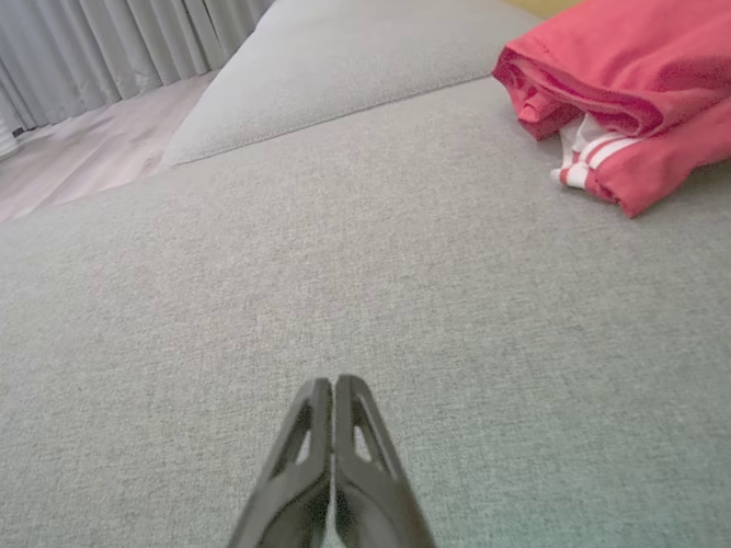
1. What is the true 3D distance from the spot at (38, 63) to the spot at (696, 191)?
Around 427.7 centimetres.
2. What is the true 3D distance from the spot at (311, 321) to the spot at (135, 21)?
Around 394.1 centimetres.
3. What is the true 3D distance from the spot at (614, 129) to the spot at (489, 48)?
Around 46.5 centimetres.
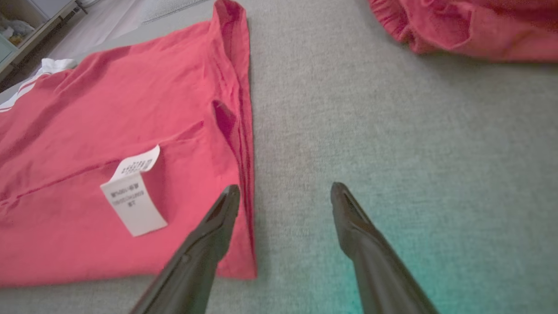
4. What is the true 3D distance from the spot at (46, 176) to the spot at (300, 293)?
Around 22.7 centimetres.
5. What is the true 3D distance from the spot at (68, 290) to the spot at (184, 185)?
Around 10.2 centimetres.
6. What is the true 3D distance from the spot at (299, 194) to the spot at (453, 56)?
Around 13.1 centimetres.
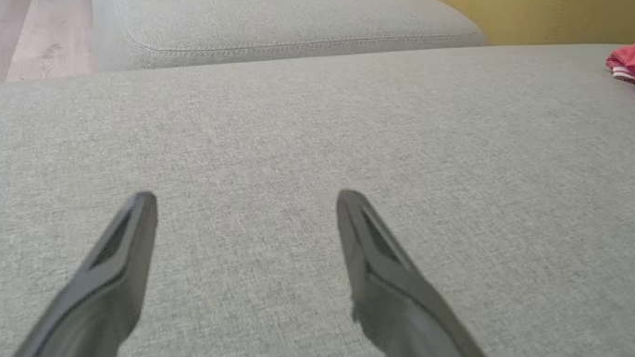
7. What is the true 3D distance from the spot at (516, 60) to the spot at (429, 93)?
Around 15.5 centimetres.
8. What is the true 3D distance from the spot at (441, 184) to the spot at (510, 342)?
Around 8.9 centimetres.
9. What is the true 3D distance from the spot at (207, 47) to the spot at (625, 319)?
Around 46.6 centimetres.
